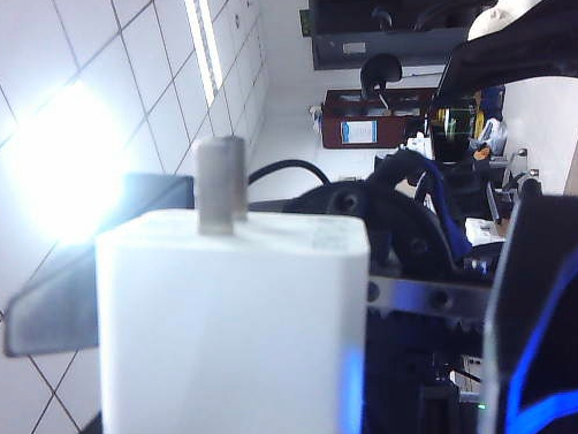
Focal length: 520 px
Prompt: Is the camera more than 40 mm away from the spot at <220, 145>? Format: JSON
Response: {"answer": true}

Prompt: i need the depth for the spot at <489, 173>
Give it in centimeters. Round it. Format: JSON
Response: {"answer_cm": 360}

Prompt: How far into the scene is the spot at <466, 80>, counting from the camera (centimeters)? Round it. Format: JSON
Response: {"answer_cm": 164}

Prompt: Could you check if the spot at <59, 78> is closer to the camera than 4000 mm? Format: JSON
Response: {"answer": true}

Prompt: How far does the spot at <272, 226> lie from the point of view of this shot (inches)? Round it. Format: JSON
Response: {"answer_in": 4}

